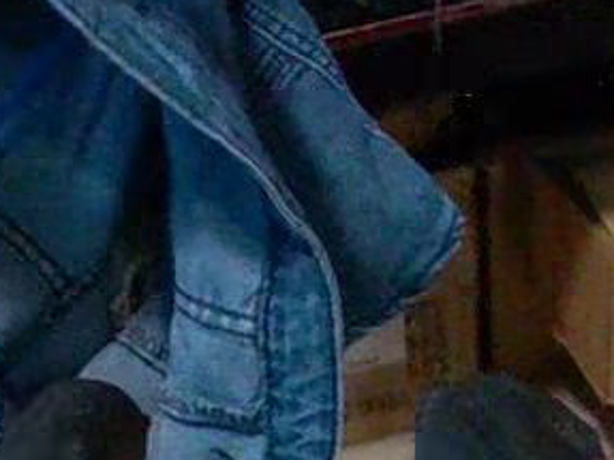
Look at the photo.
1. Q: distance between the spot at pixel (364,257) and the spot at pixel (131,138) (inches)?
4.4 in
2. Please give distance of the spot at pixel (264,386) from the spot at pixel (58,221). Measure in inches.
3.8 in
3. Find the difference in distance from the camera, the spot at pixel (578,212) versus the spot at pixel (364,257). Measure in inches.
20.6 in
